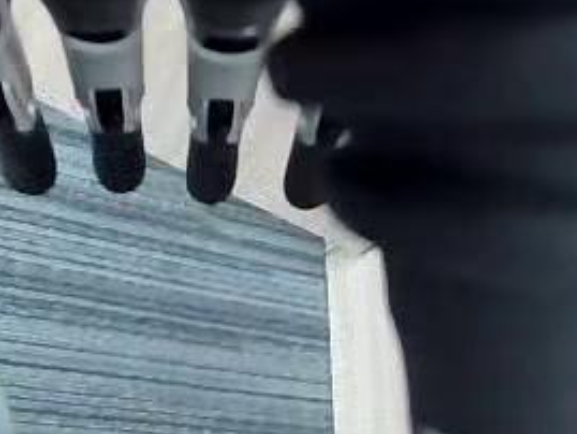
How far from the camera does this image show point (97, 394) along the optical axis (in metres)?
0.419

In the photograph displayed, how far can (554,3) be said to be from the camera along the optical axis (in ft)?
0.157

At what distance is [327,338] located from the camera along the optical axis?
0.544 metres

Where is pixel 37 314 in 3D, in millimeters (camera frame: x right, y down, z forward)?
(-172, 65, 421)

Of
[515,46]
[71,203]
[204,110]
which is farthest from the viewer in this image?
[71,203]

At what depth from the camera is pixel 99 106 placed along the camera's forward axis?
0.145 metres

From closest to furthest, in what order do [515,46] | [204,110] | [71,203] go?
[515,46], [204,110], [71,203]

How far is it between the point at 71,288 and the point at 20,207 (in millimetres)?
69

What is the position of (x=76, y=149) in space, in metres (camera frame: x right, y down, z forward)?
(-0.163, -0.052, 0.493)

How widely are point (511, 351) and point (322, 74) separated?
2.8 centimetres

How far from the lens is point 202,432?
1.469ft

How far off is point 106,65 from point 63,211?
355mm

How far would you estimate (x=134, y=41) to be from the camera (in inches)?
5.17

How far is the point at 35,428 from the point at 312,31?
1.314ft

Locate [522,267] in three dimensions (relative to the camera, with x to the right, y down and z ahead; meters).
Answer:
(0.019, 0.004, 0.056)

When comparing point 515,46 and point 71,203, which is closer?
point 515,46

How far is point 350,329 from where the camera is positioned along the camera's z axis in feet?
1.737

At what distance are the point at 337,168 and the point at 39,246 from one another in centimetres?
42.3

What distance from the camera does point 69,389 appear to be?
0.410 m

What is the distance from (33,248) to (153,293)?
0.304ft

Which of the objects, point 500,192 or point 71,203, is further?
point 71,203

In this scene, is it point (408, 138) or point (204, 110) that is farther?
point (204, 110)

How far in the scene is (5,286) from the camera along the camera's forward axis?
0.418 m
